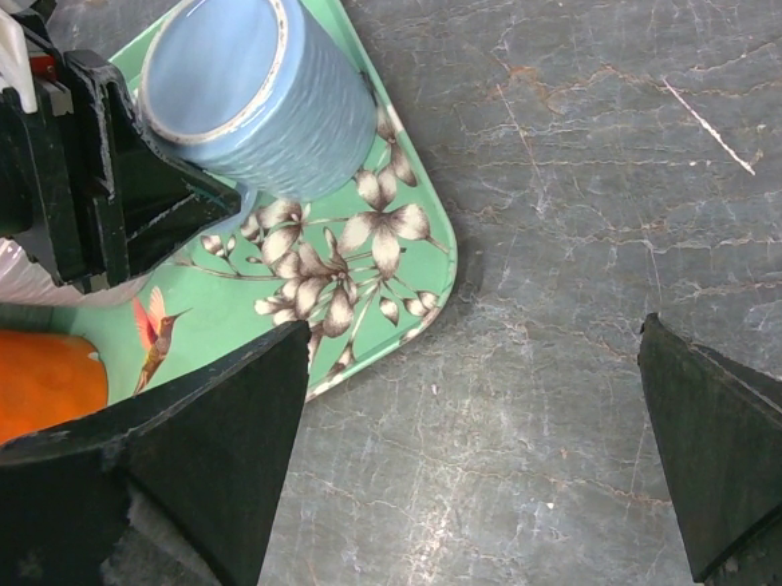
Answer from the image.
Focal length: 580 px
<question>To push the orange mug off the nearer of the photo's left and right edges, which side of it do I poke, left or right?</question>
<answer>right</answer>
<question>Answer true or false: in the wrist camera view, the gripper is to the right of the orange mug.</question>
<answer>true</answer>
